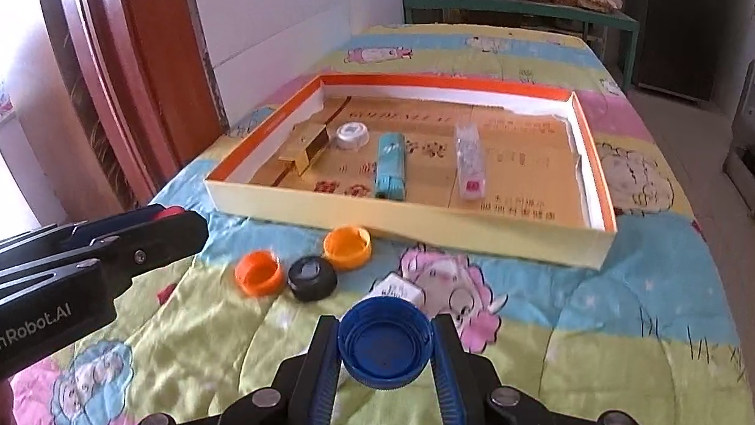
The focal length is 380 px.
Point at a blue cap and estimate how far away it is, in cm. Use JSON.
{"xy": [382, 335], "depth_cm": 11.8}
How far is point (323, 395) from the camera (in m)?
0.086
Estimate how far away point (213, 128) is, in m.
0.406
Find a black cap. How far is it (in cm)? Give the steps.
Position in the image: (311, 277)
Opposite edges: (290, 289), (333, 267)
Apparent size = sqrt((333 - 290)**2 + (289 - 267)**2) = 48 px
Physical size ~ 2.9 cm
Distance from the camera = focal length * physical size / apparent size = 380 * 2.9 / 48 = 23.0 cm
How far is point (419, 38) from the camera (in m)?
0.655
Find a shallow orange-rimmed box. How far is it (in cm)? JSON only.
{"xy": [453, 228], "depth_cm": 22.9}
